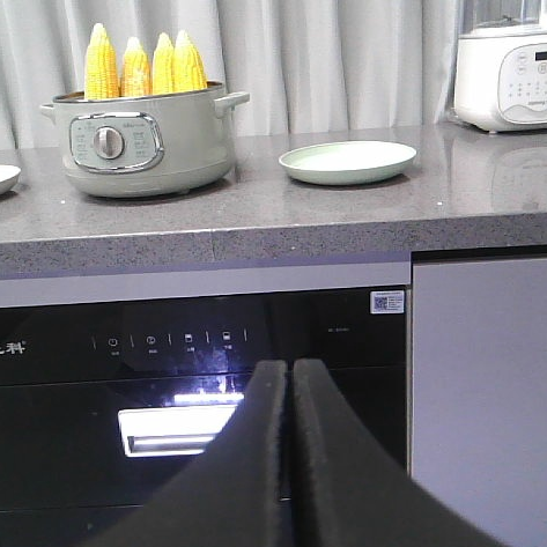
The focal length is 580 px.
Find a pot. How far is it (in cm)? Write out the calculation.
Pixel: (159, 143)
Edge pixels: (59, 148), (232, 135)
Size in the image = √((232 - 59)² + (148 - 135)²) = 173 px
True size ≈ 23.1 cm
Depth = focal length · true size / size in the image = 580 · 23.1 / 173 = 77.4 cm
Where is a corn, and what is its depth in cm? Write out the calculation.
Pixel: (102, 81)
Edge pixels: (86, 61), (115, 61)
Size in the image = 115 - 86 = 29 px
True size ≈ 4.0 cm
Depth = focal length · true size / size in the image = 580 · 4.0 / 29 = 80.0 cm
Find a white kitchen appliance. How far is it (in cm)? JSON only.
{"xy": [520, 46], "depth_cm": 97.1}
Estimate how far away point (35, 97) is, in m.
1.237
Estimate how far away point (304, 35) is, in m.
1.193
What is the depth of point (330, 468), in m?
0.078
